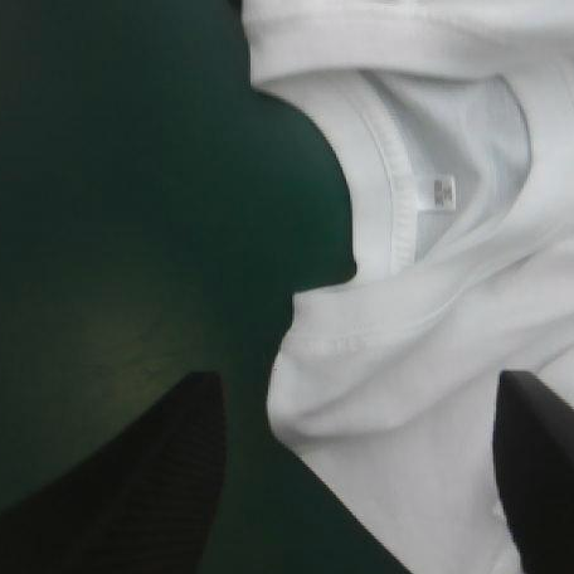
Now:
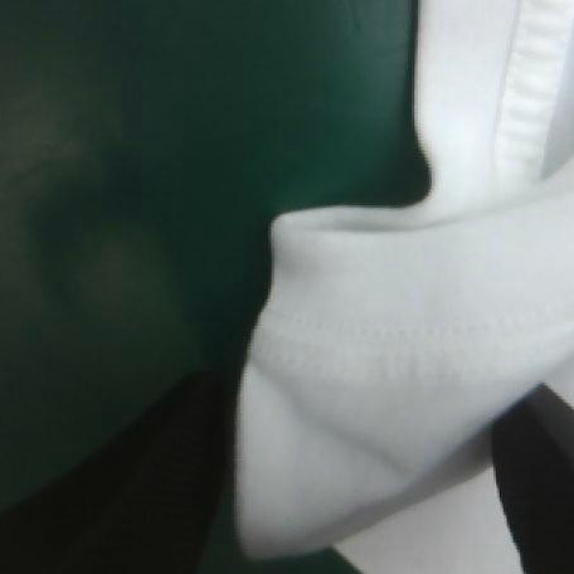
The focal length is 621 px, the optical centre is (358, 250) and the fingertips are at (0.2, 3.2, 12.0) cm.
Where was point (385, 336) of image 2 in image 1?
[336, 331]
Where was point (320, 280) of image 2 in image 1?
[312, 314]
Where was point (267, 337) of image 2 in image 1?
[288, 339]
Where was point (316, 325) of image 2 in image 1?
[309, 331]
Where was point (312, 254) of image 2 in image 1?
[306, 304]
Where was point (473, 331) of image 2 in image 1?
[372, 325]
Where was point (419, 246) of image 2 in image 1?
[353, 295]
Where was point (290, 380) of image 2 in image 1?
[297, 354]
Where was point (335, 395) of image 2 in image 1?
[315, 358]
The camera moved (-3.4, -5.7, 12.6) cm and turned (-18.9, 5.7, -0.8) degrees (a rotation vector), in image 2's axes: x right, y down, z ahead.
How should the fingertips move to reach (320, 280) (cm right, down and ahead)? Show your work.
In image 1: (312, 314)
Lens distortion: small
Without the rotation = (312, 314) rotated by (18.9, -5.7, 0.8) degrees = (248, 105)
Parallax in y = 105 - 280 = -175 px
Pixels from centre = 105 - 250 = -145 px
Depth = (focal length * move down - pixels from centre * move ahead) / parallax = (621 * (-5.7) - (-145) * 12.6) / (-175) = (-3539.7 - (-1827)) / (-175) = -1712.7 / (-175) = 9.8 cm
Right of the camera = (x - centre x) * depth / focal length = (320 - 358) * 9.8 / 621 = -0.6 cm
Down from the camera = (y - centre y) * depth / focal length = (280 - 250) * 9.8 / 621 = 0.5 cm
Offset = (right, down, depth) - fingertips = (-0.6, 0.5, 9.8) - (0.2, 3.2, 12.0) = (-0.8, -2.7, -2.2) cm
Between the fingers? no
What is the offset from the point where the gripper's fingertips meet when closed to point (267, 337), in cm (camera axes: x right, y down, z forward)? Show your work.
In image 1: (288, 339)
Lens distortion: small
Without the rotation = (288, 339) rotated by (18.9, -5.7, 0.8) degrees = (223, 130)
Parallax in y = 130 - 337 = -207 px
Pixels from centre = 130 - 250 = -120 px
Depth = (focal length * move down - pixels from centre * move ahead) / parallax = (621 * (-5.7) - (-120) * 12.6) / (-207) = (-3539.7 - (-1512)) / (-207) = -2027.7 / (-207) = 9.8 cm
Right of the camera = (x - centre x) * depth / focal length = (267 - 358) * 9.8 / 621 = -1.4 cm
Down from the camera = (y - centre y) * depth / focal length = (337 - 250) * 9.8 / 621 = 1.4 cm
Offset = (right, down, depth) - fingertips = (-1.4, 1.4, 9.8) - (0.2, 3.2, 12.0) = (-1.6, -1.8, -2.2) cm
Between the fingers? no
